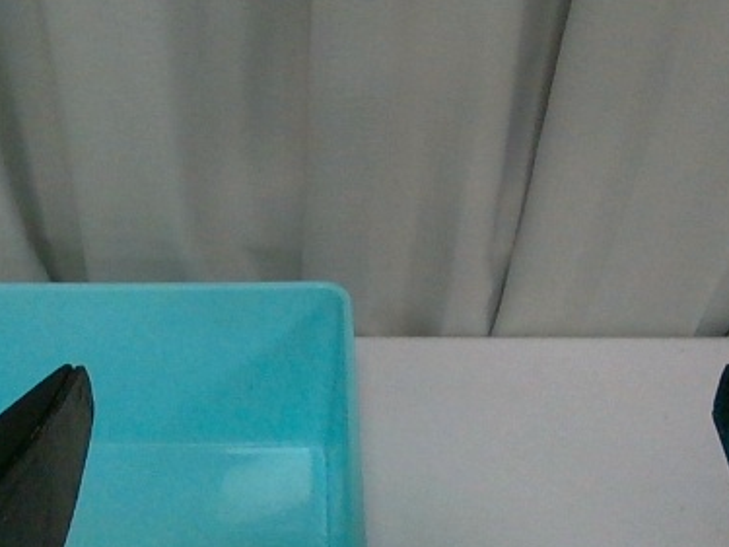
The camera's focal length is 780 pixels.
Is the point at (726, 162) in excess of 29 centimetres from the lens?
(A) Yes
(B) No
(A)

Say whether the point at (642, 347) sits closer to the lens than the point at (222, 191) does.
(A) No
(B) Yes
(A)

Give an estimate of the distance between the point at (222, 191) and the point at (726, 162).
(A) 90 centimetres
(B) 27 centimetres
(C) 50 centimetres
(B)

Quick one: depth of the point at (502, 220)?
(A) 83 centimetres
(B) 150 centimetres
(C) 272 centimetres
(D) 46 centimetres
(D)

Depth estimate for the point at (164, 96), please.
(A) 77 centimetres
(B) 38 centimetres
(B)

